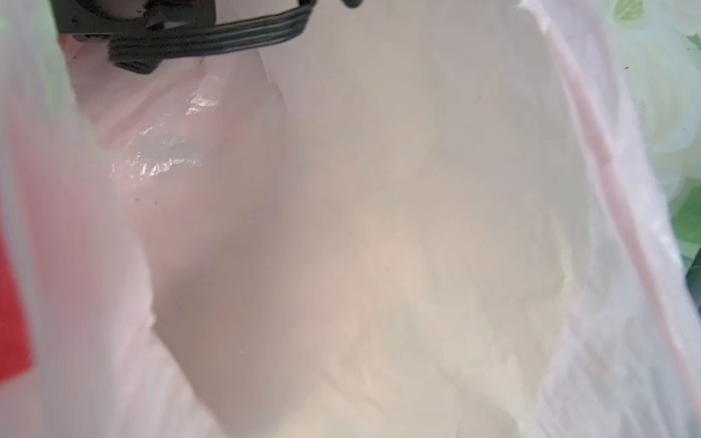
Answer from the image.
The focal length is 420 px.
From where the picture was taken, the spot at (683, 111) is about 39.2 centimeters away.
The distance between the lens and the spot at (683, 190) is 36.6 centimeters.
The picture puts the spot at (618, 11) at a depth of 40.4 centimeters.
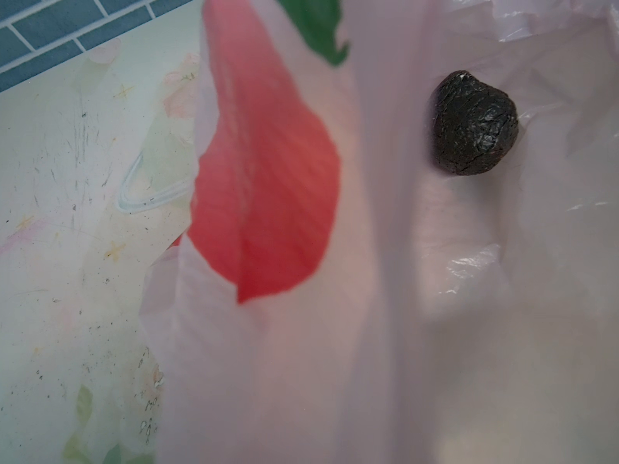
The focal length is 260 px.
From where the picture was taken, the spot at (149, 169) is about 27.6 centimeters away.
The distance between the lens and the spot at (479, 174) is 25.0 centimeters.
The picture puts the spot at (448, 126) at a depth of 23.3 centimeters.
